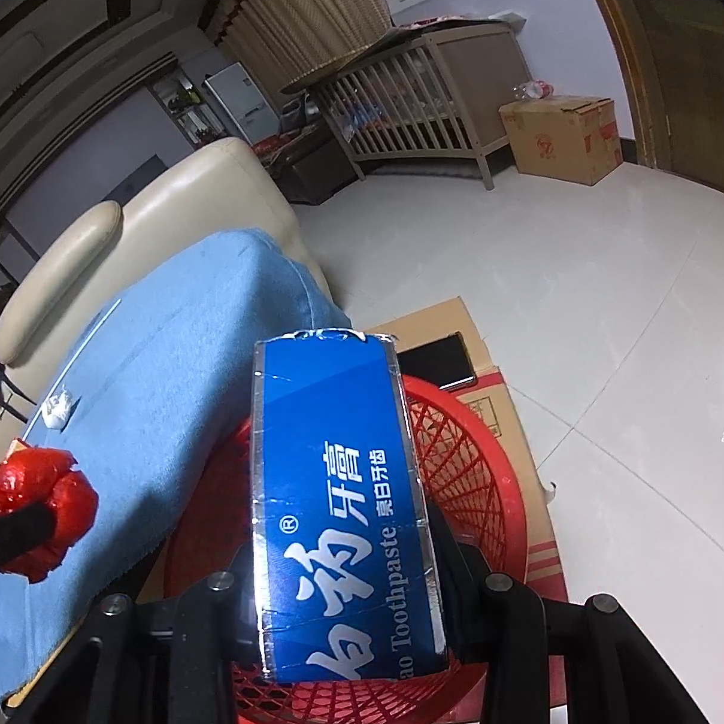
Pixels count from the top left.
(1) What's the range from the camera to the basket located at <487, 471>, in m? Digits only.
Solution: 0.186
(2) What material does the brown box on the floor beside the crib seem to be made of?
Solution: Cardboard
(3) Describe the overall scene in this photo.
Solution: A black gripper holds a blue toothpaste box above a red plastic basket in a tiled room. A cream-coloured seat with a light blue cloth over it is on the left. A slatted wooden crib and a cardboard box stand in the background.
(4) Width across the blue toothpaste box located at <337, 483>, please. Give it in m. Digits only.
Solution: 0.041
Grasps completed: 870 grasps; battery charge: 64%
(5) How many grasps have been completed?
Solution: 870 grasps have been completed.
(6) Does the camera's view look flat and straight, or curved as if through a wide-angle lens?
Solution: Curved, like a wide-angle lens
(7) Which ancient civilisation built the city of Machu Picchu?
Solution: The Inca
